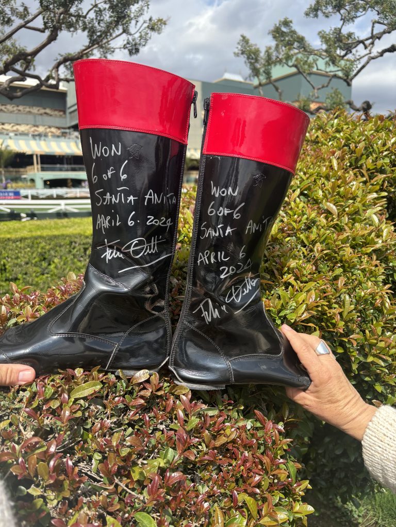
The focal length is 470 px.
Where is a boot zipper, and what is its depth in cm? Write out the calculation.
Location: (194, 236)
Edge pixels: (171, 367), (209, 100)
Size in the image = sqrt((209 - 171)**2 + (367 - 100)**2) = 270 px
True size ~ 37.1 cm
Depth = focal length * true size / size in the image = 470 * 37.1 / 270 = 64.6 cm
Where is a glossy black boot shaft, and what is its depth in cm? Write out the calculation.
Location: (233, 275)
Edge pixels: (228, 382), (237, 95)
Size in the image = sqrt((237 - 228)**2 + (382 - 95)**2) = 287 px
True size ~ 38.4 cm
Depth = focal length * true size / size in the image = 470 * 38.4 / 287 = 62.9 cm
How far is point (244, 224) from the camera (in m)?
0.61
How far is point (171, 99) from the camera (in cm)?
57.7
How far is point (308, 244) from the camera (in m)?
0.83
